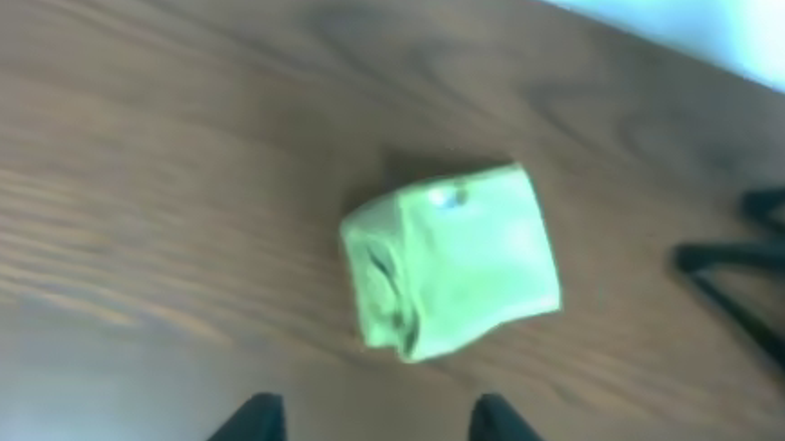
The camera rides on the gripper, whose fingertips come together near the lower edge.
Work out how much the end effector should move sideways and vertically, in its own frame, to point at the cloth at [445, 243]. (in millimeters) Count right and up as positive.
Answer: (+50, -118)
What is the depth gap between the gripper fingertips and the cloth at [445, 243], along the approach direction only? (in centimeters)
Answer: 27.6
